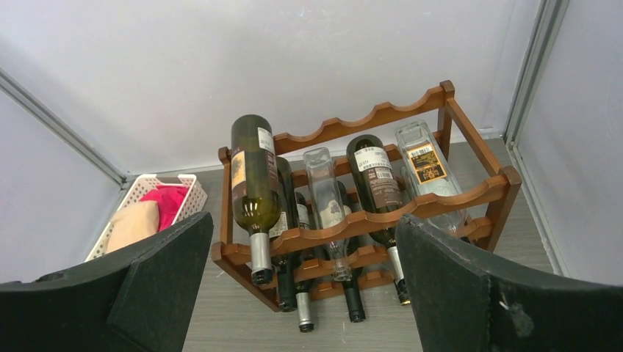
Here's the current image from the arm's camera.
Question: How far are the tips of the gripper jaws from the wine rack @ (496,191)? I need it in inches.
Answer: 14.5

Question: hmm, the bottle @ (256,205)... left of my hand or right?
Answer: left

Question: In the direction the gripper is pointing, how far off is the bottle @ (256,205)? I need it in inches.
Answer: 7.4

